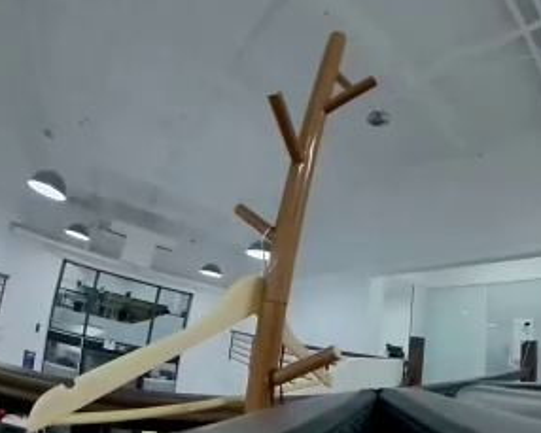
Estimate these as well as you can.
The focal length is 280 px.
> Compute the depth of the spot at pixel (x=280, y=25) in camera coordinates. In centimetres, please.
The camera is 240 centimeters from the spot at pixel (x=280, y=25).
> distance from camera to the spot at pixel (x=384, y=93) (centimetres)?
Somewhere near 265 centimeters.
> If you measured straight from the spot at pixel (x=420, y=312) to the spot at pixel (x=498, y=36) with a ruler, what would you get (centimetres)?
Straight line: 423 centimeters.
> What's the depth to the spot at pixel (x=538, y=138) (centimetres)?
It's roughly 216 centimeters from the lens.
